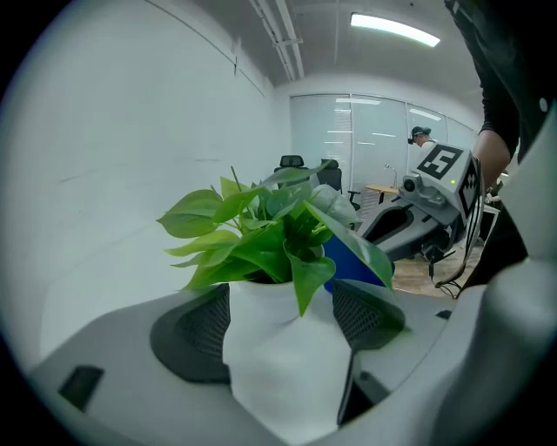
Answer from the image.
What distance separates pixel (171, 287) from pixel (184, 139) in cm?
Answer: roughly 80.9 centimeters
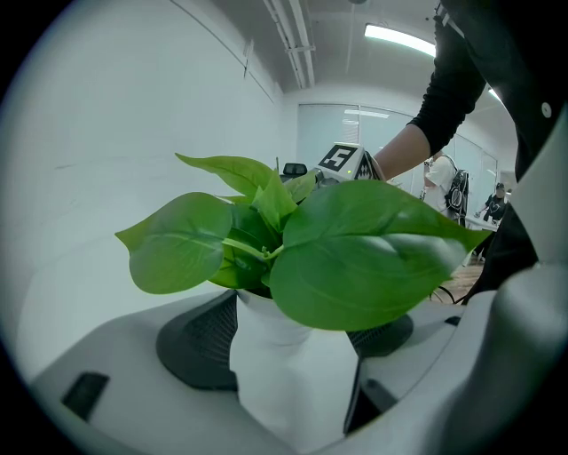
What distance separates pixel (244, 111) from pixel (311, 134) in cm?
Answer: roughly 132.5 centimeters
